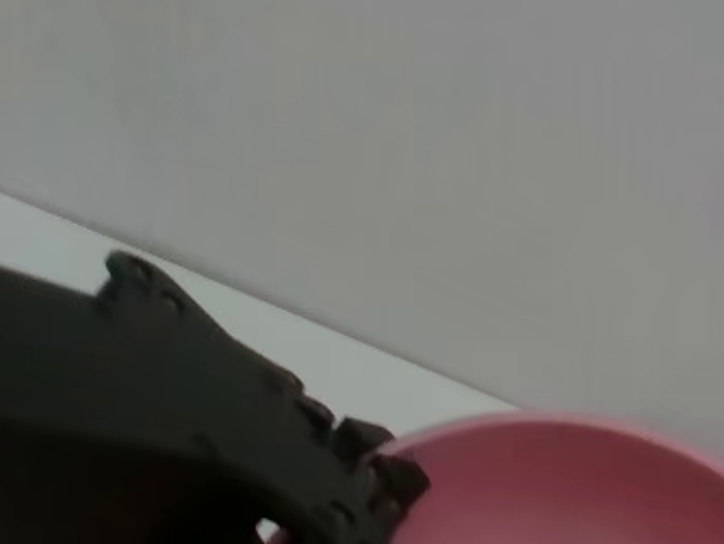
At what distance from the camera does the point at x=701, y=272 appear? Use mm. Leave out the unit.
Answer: 450
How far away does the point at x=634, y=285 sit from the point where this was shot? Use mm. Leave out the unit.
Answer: 471
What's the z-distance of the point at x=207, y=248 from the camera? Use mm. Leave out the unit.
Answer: 599
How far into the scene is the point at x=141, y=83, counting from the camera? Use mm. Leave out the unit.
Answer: 556
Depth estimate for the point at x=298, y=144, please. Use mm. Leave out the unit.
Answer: 531
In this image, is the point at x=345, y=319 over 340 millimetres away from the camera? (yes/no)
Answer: yes
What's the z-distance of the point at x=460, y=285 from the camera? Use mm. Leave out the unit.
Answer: 526
